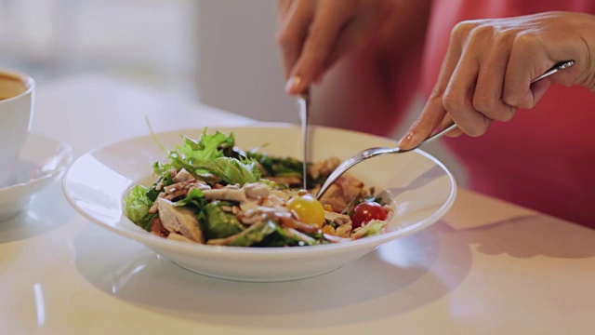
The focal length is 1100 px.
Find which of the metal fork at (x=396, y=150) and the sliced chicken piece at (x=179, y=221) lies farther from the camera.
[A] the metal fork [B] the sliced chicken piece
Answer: A
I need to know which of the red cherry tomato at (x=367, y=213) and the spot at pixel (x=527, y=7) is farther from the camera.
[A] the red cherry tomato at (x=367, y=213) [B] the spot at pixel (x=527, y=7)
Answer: B
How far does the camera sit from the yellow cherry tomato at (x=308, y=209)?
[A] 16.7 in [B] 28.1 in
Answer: B
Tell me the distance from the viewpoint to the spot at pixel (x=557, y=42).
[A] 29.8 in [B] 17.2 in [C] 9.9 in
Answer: A
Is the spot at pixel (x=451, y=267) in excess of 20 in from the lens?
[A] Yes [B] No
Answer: A
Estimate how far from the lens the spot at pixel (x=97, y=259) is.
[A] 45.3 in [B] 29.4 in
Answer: B
